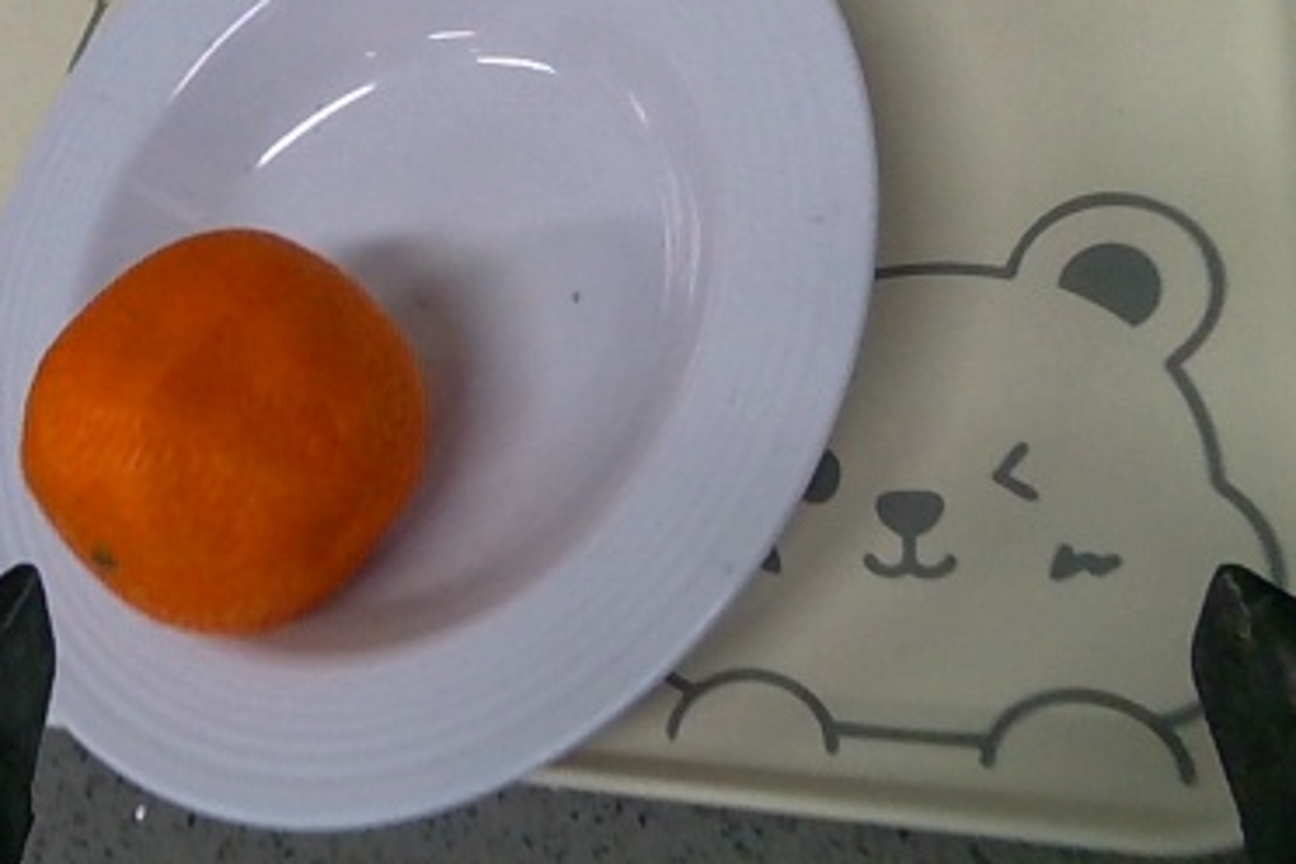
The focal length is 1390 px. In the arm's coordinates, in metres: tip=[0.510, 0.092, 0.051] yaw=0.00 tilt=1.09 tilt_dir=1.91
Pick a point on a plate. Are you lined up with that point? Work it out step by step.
Plate: pixel (513, 57)
Where the gripper would land if it went straight down: (1035, 813)
Gap right in the picture: about -0.090 m
Gap up in the picture: about 0.172 m
Picture right, in the arm's axes = (cos(yaw), sin(yaw)) = (cos(0.00), sin(0.00)) = (1.000, 0.000)
Picture up, in the arm's axes = (-sin(yaw), cos(yaw)) = (0.000, 1.000)
Move = gap right * picture right + gap up * picture up = -0.090 * (1.000, 0.000) + 0.172 * (0.000, 1.000) = (-0.090, 0.172) m
Target = tip + move = (0.510, 0.092) + (-0.090, 0.172) = (0.420, 0.264) m
Length of the move = sqrt((-0.090)^2 + 0.172^2) = 0.194 m
Lined up (within 0.02 m)? 0.194 >= 0.02, so no
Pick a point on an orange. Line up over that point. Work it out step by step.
Orange: pixel (224, 412)
Where the gripper would land if it went straight down: (1035, 813)
Gap right in the picture: about -0.112 m
Gap up in the picture: about 0.065 m
Picture right, in the arm's axes = (cos(yaw), sin(yaw)) = (cos(0.00), sin(0.00)) = (1.000, 0.000)
Picture up, in the arm's axes = (-sin(yaw), cos(yaw)) = (0.000, 1.000)
Move = gap right * picture right + gap up * picture up = -0.112 * (1.000, 0.000) + 0.065 * (0.000, 1.000) = (-0.112, 0.065) m
Target = tip + move = (0.510, 0.092) + (-0.112, 0.065) = (0.398, 0.157) m
Length of the move = sqrt((-0.112)^2 + 0.065^2) = 0.129 m
Lined up before the move (within 0.02 m)? 0.129 >= 0.02, so no
